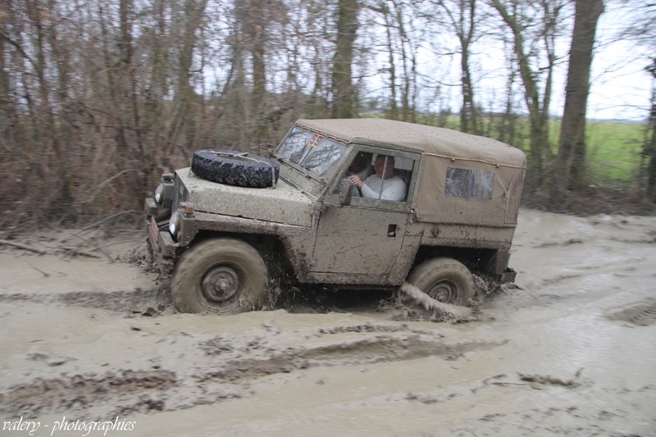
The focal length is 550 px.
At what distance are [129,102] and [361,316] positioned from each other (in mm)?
4113

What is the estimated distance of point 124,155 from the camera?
6.93 metres

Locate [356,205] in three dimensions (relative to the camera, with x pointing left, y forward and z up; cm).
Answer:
(-26, 495, 12)

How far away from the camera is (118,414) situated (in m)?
3.02

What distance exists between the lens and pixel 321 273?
16.3ft

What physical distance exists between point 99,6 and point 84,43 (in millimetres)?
491

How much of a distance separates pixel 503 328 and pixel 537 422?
1836 millimetres

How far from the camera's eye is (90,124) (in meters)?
6.71

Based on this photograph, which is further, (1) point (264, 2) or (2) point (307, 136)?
(1) point (264, 2)

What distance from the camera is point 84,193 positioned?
6.57m

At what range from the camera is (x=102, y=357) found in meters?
3.44

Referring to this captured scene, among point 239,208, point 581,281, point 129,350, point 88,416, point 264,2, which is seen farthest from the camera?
point 264,2

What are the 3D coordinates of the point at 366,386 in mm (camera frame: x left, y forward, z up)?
(-264, 3777, -1162)

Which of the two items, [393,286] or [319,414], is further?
[393,286]

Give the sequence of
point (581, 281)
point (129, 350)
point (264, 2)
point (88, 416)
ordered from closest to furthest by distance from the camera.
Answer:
point (88, 416), point (129, 350), point (581, 281), point (264, 2)

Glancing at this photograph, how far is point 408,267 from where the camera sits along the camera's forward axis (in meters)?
5.42

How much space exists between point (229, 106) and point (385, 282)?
425 centimetres

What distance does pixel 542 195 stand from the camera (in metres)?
10.6

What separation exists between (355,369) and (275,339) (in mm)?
635

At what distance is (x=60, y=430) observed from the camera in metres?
2.83

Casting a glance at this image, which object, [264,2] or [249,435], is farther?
[264,2]

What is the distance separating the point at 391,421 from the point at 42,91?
223 inches

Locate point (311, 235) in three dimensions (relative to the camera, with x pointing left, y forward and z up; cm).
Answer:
(15, 481, -15)
